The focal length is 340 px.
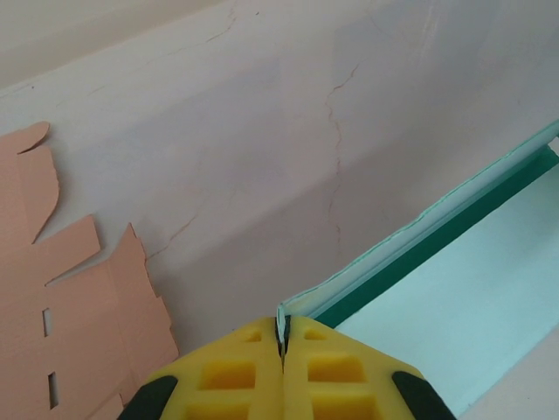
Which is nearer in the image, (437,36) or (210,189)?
(210,189)

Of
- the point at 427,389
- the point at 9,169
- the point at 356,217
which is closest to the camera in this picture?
the point at 427,389

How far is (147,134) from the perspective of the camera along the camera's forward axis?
0.317 metres

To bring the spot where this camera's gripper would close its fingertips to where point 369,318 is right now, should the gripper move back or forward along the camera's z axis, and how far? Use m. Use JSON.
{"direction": "forward", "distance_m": 0.018}

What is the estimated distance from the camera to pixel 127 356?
20.6 cm

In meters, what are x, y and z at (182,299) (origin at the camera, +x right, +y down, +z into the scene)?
(-0.064, 0.059, 0.226)

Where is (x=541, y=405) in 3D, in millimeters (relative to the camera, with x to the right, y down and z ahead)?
(139, 104, 181)

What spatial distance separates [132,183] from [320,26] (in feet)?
0.928

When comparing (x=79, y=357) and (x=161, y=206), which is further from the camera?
(x=161, y=206)

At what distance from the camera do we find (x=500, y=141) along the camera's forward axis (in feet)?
0.936

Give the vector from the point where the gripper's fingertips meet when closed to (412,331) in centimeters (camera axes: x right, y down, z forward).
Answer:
(4.2, 0.5, 1.8)

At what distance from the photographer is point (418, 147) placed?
0.941 feet

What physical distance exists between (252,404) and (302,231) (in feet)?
0.637

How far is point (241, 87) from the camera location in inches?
13.66

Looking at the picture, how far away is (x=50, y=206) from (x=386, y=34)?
0.378 m

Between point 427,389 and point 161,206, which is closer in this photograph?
point 427,389

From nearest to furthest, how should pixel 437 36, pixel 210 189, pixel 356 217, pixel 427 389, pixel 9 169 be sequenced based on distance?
pixel 427 389 → pixel 356 217 → pixel 210 189 → pixel 9 169 → pixel 437 36

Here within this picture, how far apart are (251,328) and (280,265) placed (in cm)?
15.2

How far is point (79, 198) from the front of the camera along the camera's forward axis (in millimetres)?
280

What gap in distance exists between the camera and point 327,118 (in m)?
0.313

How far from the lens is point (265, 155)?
0.960 feet

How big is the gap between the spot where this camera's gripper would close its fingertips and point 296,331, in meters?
0.013

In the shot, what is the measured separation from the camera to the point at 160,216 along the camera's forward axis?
0.264m

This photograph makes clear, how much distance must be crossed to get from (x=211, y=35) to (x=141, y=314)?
337 mm

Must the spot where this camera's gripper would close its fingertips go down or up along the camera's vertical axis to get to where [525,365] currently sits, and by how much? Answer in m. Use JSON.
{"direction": "down", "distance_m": 0.052}

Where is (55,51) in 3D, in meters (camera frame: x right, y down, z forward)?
(-0.261, -0.183, 0.394)
